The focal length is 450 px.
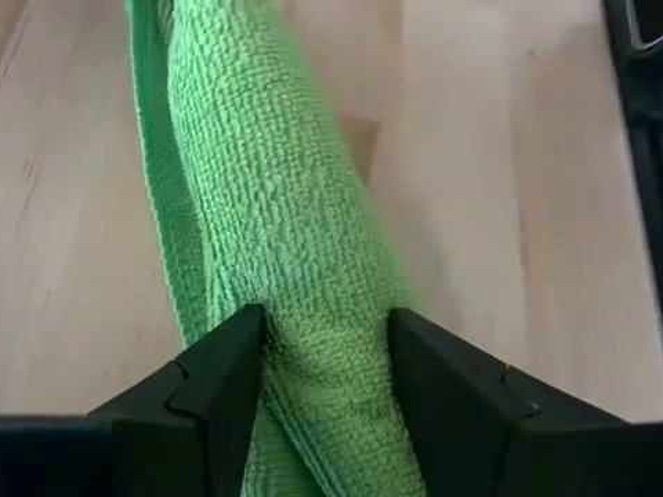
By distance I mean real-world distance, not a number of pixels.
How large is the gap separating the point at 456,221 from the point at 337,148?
0.155 ft

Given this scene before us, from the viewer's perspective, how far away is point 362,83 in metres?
0.146

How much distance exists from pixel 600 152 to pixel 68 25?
0.178 metres

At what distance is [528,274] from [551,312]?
1.3cm

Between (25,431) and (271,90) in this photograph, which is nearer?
(25,431)

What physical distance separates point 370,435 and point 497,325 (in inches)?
2.11

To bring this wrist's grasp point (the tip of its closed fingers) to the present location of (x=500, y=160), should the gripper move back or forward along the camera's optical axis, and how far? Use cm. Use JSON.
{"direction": "forward", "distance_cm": 4.0}

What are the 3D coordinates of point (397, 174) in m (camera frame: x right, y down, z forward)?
(0.019, -0.022, 0.138)

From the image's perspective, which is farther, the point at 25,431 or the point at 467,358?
the point at 467,358

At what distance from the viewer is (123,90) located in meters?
0.123

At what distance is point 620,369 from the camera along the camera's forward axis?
0.463 feet

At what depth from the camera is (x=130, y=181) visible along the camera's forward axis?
0.116 m

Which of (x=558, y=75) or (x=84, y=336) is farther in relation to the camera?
(x=558, y=75)

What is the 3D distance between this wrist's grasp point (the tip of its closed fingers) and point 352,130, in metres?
0.065

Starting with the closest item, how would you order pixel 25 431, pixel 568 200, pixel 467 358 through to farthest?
pixel 25 431, pixel 467 358, pixel 568 200

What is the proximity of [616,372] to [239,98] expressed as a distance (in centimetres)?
13.4

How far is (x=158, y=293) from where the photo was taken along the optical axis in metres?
0.109

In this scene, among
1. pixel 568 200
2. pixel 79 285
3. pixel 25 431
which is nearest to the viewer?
pixel 25 431

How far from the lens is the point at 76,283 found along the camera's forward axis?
10.4cm

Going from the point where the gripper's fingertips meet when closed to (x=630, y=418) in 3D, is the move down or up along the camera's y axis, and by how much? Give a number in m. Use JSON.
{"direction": "down", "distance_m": 0.030}

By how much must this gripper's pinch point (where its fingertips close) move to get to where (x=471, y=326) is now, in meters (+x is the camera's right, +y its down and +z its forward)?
(0.039, 0.002, 0.019)

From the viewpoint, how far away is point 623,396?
139 mm

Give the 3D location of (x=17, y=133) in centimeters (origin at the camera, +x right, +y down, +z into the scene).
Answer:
(-8.3, -3.1, 11.0)

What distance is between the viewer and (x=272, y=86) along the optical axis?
0.359 ft

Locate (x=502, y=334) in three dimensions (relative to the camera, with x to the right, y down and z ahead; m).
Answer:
(0.048, 0.024, 0.131)

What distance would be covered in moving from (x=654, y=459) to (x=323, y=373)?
0.066 meters

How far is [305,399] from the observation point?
0.330ft
